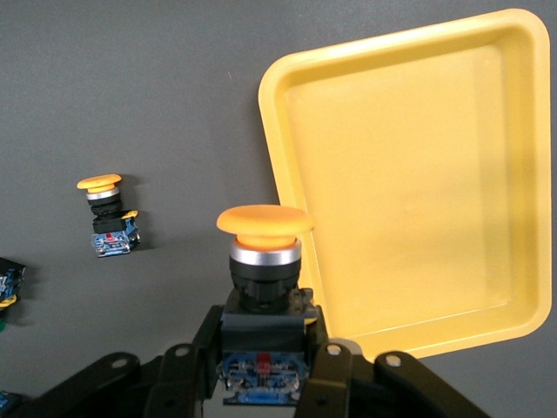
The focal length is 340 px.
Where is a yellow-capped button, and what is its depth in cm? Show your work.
Position in the image: (262, 226)
Opposite edges: (218, 227), (312, 227)
Apparent size = 312 − 218 = 94 px
Real size ≈ 3.8 cm
Distance = focal length × real size / apparent size = 340 × 3.8 / 94 = 13.7 cm
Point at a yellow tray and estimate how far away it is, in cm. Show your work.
Position in the image: (409, 137)
Opposite edges: (396, 33), (460, 347)
Apparent size = √((460 − 396)² + (347 − 33)²) = 320 px
Real size ≈ 32.1 cm
Distance = focal length × real size / apparent size = 340 × 32.1 / 320 = 34.1 cm
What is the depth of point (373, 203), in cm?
35.3
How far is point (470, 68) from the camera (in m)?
0.326
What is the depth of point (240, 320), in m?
0.127
